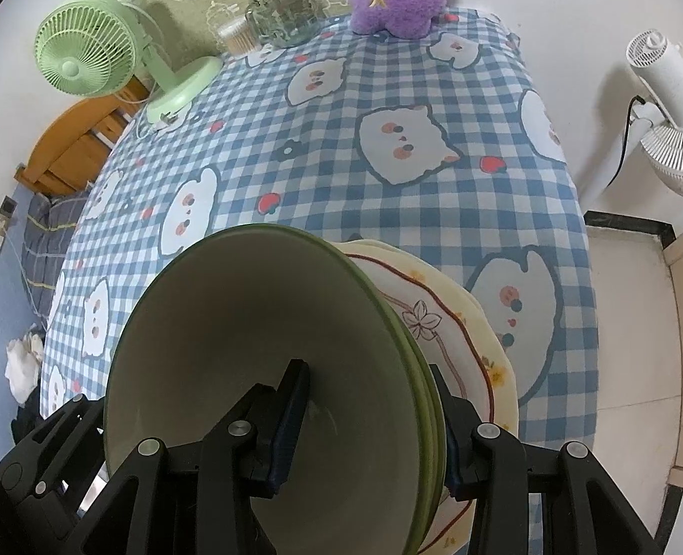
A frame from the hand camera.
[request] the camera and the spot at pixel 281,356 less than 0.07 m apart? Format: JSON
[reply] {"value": false}
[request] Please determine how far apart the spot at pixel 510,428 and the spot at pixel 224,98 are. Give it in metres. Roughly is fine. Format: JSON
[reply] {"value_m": 0.49}
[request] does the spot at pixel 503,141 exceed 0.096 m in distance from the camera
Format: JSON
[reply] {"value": true}
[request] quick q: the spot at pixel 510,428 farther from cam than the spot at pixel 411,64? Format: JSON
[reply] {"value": false}
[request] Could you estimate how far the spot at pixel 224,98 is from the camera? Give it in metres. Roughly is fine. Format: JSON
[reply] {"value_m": 0.37}
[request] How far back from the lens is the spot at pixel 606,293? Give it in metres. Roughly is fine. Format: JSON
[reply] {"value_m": 0.75}
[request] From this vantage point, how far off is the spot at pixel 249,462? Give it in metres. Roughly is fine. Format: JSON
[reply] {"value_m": 0.07}
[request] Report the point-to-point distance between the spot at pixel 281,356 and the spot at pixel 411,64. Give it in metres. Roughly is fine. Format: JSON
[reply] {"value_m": 0.34}
